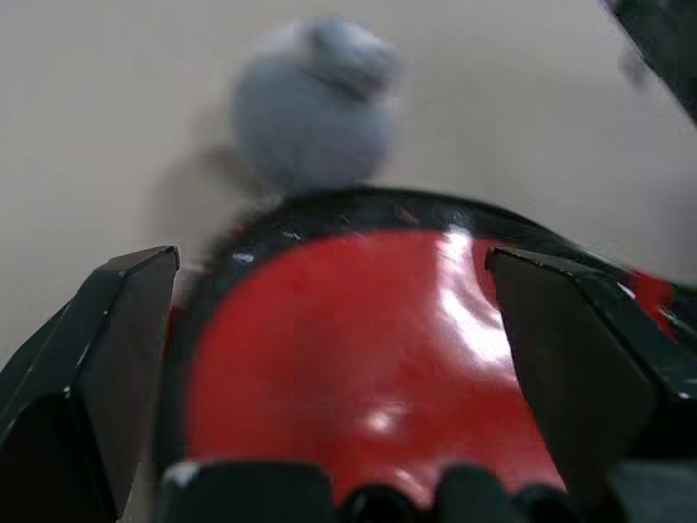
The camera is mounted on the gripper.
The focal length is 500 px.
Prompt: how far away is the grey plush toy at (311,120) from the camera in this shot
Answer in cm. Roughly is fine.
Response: 20 centimetres

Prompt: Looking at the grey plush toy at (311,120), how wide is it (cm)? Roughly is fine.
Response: 7 centimetres

